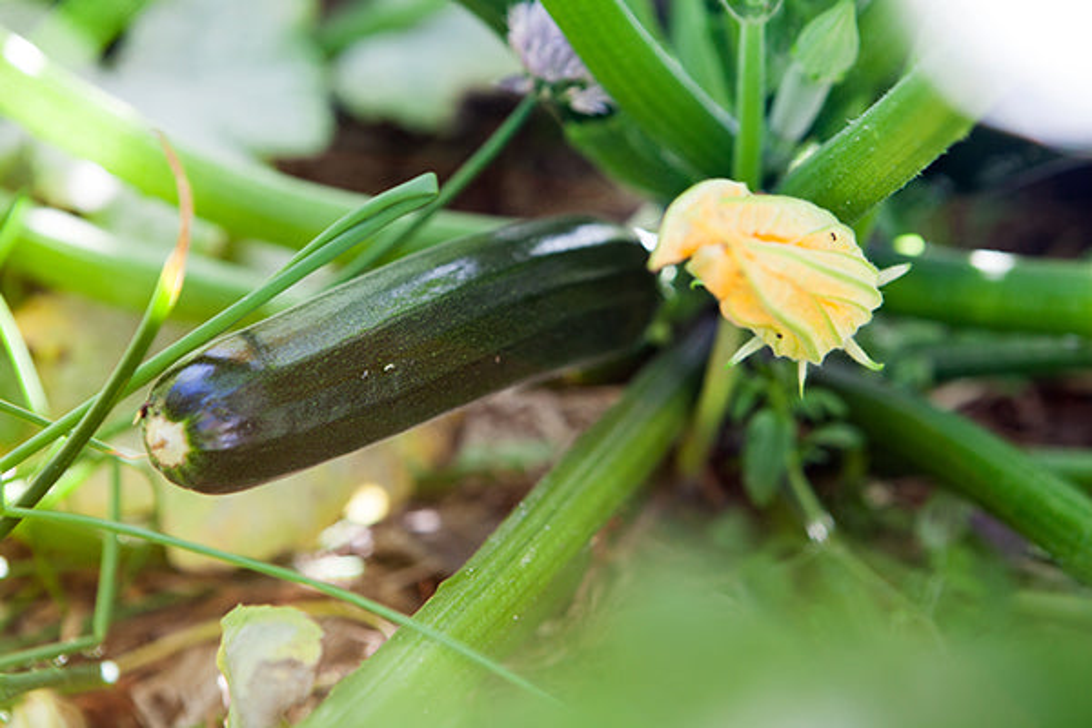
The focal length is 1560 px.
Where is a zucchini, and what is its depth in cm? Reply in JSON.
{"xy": [397, 352], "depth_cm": 50.1}
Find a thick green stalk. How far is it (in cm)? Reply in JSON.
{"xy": [990, 290], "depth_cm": 60.3}
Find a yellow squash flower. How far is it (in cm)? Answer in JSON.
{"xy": [774, 270], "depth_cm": 43.8}
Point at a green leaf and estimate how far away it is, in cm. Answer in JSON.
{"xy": [767, 455], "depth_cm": 58.9}
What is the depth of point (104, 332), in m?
0.661
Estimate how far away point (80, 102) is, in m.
0.609
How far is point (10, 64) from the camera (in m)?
0.601
